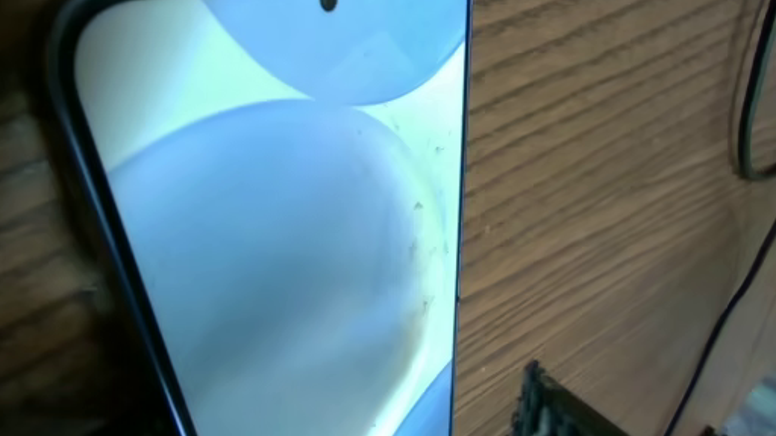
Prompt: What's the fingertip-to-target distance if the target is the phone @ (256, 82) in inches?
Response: 2.4

